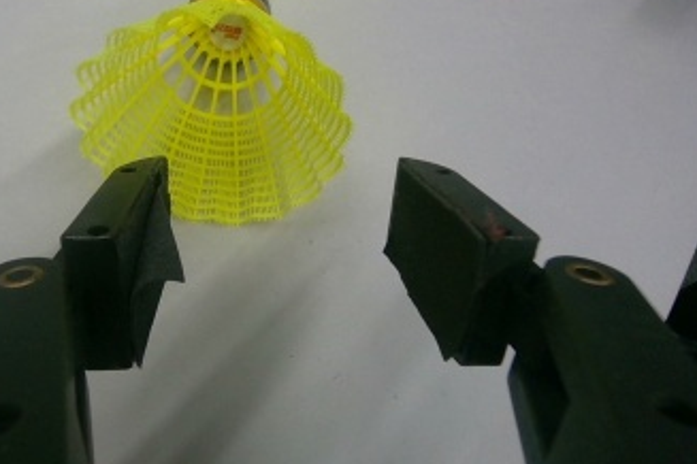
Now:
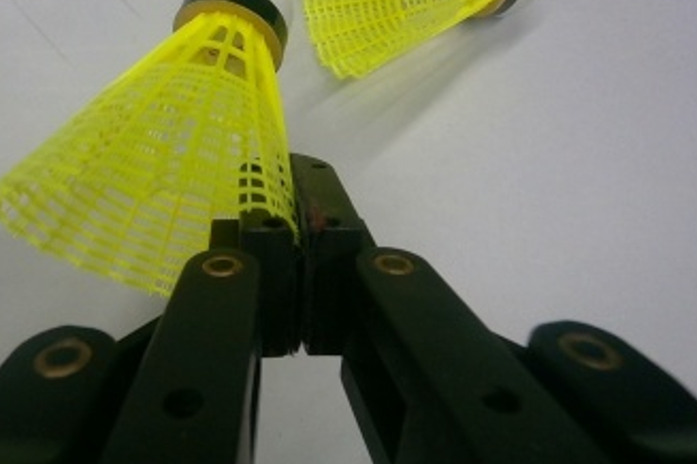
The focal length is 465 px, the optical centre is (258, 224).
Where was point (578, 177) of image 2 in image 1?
[418, 47]
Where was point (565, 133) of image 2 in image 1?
[403, 14]
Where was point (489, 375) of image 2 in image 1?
on the gripper
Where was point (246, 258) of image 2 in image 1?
on the gripper
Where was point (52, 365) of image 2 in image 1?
on the gripper
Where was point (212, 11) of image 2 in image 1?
moved
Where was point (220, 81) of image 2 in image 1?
moved
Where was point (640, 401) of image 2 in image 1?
on the gripper
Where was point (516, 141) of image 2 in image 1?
[360, 18]
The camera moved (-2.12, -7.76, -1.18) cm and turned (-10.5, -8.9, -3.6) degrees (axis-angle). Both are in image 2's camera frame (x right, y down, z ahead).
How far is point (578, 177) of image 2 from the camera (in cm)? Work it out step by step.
Same point in image 1: (418, 47)
Lens distortion: small
Without the rotation = (418, 47) rotated by (10.5, 8.9, 3.6) degrees = (541, -63)
Parallax in y = -63 - 177 = -240 px
Pixels from centre = -63 - 224 = -287 px
Depth = (focal length * move down - pixels from centre * move ahead) / parallax = (465 * (-7.76) - (-287) * (-1.18)) / (-240) = (-3608.4 - 338.66) / (-240) = -3947.06 / (-240) = 16.4 cm
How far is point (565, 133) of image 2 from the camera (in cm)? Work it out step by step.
Same point in image 1: (403, 14)
Lens distortion: small
Without the rotation = (403, 14) rotated by (10.5, 8.9, 3.6) degrees = (528, -105)
Parallax in y = -105 - 133 = -238 px
Pixels from centre = -105 - 224 = -329 px
Depth = (focal length * move down - pixels from centre * move ahead) / parallax = (465 * (-7.76) - (-329) * (-1.18)) / (-238) = (-3608.4 - 388.22) / (-238) = -3996.62 / (-238) = 16.8 cm
